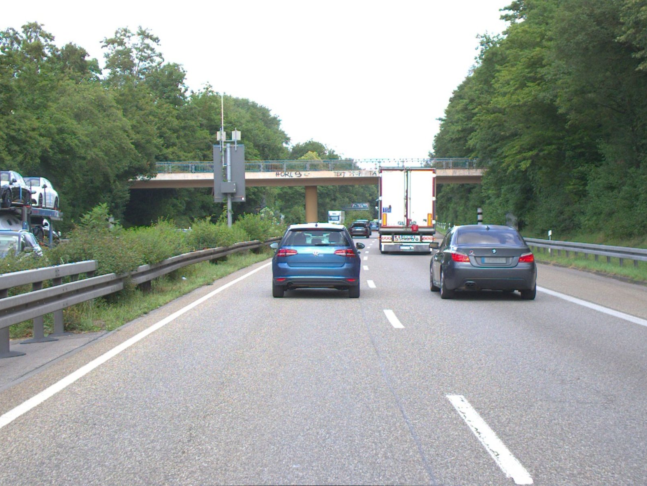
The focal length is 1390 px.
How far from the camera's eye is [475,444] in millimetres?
9833

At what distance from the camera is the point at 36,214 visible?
191ft

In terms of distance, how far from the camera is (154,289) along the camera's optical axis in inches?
1077

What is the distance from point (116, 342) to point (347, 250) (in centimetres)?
846

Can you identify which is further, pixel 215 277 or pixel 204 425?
pixel 215 277

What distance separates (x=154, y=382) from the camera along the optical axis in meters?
13.6

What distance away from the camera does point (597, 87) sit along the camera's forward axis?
56.2 m

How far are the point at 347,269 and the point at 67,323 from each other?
7530 mm

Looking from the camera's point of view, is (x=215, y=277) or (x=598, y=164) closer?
(x=215, y=277)

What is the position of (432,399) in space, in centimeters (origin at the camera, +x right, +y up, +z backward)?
(98, -138, -1237)

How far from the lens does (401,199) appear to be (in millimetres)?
62422

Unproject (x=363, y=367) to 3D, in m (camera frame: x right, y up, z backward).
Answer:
(0.44, -1.35, -15.17)

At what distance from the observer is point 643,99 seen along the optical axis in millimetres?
57486

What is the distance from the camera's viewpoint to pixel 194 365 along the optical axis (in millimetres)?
15126

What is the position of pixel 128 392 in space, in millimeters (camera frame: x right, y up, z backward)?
(-1795, -1369, -12768)

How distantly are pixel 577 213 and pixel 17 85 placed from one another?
29.9 metres

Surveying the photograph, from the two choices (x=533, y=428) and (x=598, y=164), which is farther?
(x=598, y=164)

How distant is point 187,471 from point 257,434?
151 centimetres

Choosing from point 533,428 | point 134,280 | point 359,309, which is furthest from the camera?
point 359,309

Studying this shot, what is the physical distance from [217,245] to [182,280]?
10.0m

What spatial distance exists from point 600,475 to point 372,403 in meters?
3.71

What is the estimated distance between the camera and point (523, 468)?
887 centimetres

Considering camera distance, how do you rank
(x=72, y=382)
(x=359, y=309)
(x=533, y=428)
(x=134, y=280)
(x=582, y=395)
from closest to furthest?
(x=533, y=428) < (x=582, y=395) < (x=72, y=382) < (x=134, y=280) < (x=359, y=309)
